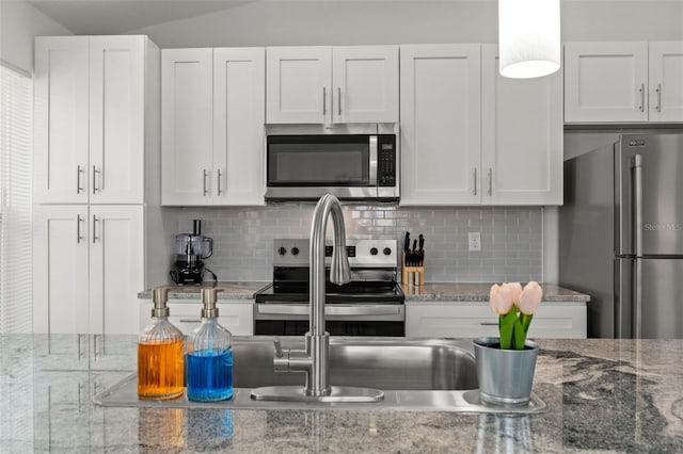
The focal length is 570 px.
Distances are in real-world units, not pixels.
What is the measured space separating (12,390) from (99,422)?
328 millimetres

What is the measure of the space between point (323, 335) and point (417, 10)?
3.14 meters

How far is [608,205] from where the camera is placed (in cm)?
292

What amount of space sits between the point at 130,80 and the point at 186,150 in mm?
498

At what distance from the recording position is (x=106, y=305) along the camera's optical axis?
324 centimetres

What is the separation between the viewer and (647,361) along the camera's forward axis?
1408 mm

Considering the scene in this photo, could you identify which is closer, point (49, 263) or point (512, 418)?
point (512, 418)

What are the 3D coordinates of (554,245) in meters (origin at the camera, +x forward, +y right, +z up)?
(3.68, 1.38, -0.12)

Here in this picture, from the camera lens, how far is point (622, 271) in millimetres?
2822

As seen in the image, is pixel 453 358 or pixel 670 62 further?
pixel 670 62

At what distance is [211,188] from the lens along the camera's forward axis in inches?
135

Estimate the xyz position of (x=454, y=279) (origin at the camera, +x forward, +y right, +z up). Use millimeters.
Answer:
(3689, 731, -343)

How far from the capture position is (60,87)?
3266 mm

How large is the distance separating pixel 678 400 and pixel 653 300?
6.33ft

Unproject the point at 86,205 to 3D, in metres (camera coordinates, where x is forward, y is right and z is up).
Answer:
(3.24, -1.45, 0.12)

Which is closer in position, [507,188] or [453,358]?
[453,358]

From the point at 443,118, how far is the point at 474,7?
3.05 feet

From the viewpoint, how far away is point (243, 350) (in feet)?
5.20

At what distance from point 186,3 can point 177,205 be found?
1302 millimetres

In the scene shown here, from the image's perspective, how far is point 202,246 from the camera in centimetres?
370

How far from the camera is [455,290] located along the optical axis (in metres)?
3.21

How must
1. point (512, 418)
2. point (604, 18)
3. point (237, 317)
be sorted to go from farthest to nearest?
point (604, 18)
point (237, 317)
point (512, 418)

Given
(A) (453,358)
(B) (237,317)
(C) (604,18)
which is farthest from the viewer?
(C) (604,18)
